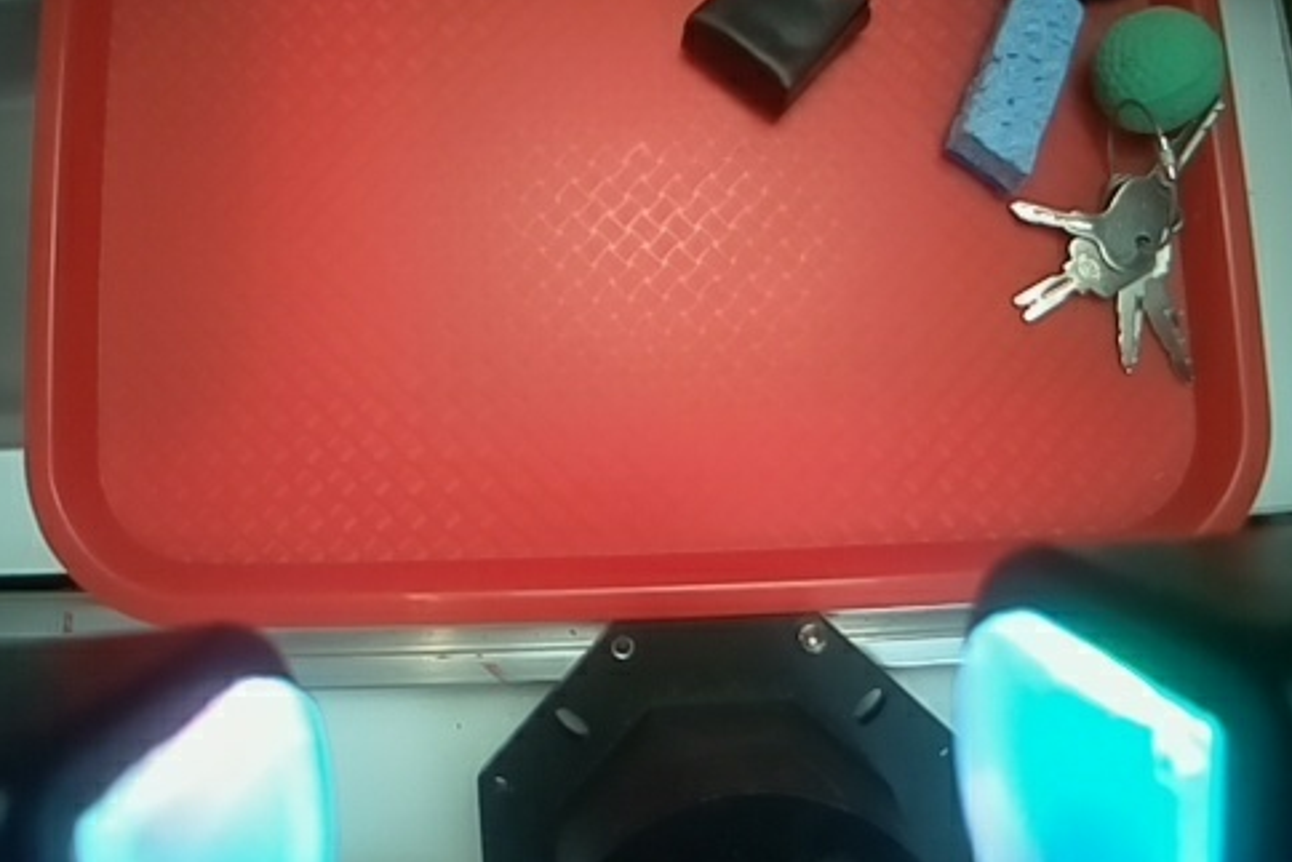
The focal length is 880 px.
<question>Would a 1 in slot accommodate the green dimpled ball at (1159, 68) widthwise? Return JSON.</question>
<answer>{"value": false}</answer>
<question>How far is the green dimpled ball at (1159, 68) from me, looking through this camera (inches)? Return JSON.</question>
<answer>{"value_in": 10.7}</answer>
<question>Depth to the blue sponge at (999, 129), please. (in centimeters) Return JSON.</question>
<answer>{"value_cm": 28.4}</answer>
